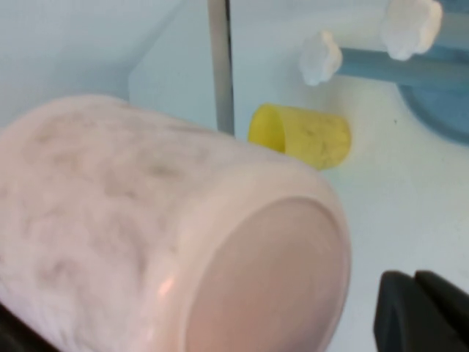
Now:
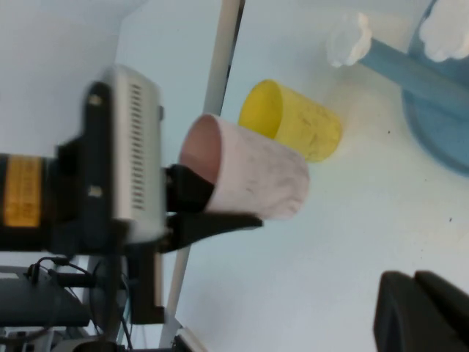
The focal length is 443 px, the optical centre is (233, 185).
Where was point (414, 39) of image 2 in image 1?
hidden
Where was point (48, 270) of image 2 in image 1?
hidden
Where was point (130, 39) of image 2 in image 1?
[137, 92]
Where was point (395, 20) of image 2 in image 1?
[370, 13]
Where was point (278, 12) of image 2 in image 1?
[261, 33]
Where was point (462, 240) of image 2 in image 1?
out of view
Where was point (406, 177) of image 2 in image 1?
[423, 162]
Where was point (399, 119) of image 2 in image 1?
[400, 107]
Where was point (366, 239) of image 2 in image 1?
[401, 232]
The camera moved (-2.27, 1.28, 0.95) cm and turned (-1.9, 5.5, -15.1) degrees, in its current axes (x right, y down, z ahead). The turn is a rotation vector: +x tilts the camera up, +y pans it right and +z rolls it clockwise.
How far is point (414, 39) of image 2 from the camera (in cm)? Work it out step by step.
Same point in image 1: hidden, so can't triangulate
Depth by eye: about 38.8 cm
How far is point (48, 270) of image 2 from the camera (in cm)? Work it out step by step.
Same point in image 1: hidden, so can't triangulate
Depth by eye: about 107.6 cm
